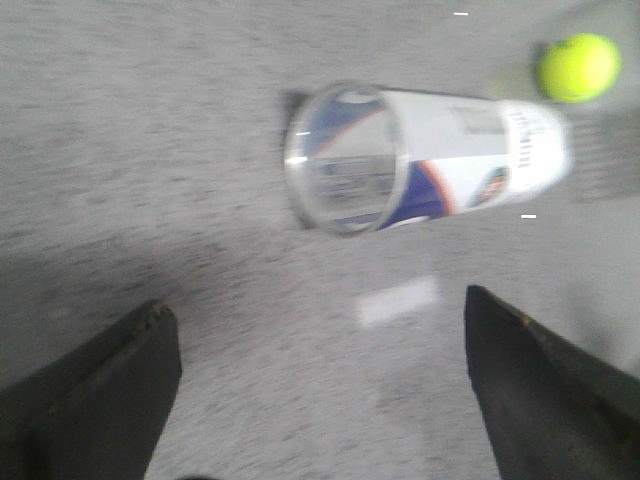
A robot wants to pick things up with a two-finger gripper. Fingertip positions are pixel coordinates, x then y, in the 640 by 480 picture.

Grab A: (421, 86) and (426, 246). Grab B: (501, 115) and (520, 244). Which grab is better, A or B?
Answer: A

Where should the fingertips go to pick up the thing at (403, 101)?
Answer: [[441, 91], [463, 234]]

